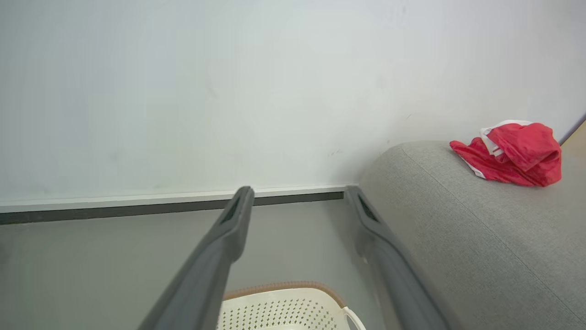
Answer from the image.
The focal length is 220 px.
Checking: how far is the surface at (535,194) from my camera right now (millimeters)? 442mm
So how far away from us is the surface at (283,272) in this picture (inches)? 23.2in
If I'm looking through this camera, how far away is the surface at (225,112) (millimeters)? 523mm
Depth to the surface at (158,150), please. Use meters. 0.531m
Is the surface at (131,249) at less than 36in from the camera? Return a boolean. True
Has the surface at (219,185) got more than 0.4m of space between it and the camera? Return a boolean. True
